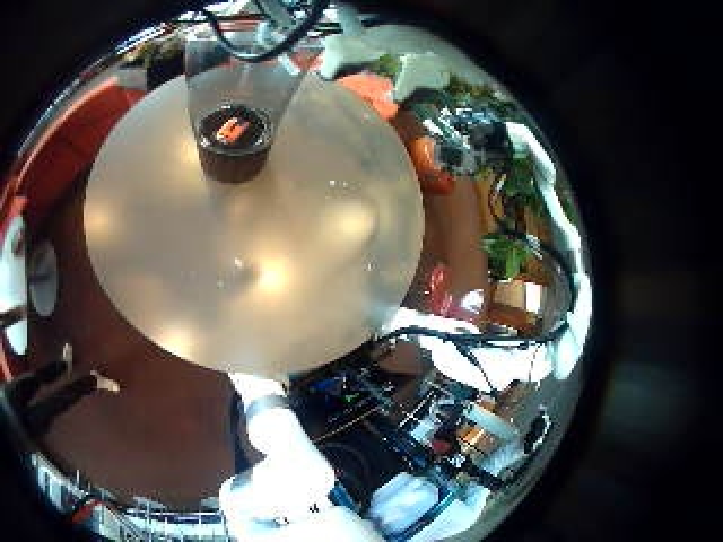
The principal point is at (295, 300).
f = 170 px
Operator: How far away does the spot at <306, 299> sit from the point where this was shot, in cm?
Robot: roughly 34.0 centimeters
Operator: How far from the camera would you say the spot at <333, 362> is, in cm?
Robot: roughly 46.0 centimeters
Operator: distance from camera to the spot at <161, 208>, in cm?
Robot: roughly 21.5 centimeters
